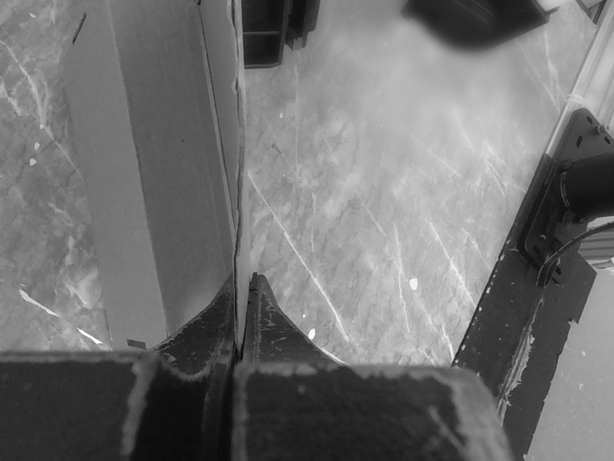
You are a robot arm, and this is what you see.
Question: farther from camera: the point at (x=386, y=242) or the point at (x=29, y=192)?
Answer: The point at (x=386, y=242).

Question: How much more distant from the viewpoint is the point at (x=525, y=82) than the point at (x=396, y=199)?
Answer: ~98 millimetres.

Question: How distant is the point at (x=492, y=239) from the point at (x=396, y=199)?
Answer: ~118 millimetres.

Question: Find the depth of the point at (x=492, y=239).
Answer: ~418 millimetres.

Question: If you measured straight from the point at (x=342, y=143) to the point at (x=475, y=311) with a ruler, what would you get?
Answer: ~201 millimetres.

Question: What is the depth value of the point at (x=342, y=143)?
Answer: ~352 millimetres.

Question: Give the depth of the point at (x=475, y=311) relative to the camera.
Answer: ~402 millimetres.

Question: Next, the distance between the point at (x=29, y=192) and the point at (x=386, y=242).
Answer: ~269 millimetres.

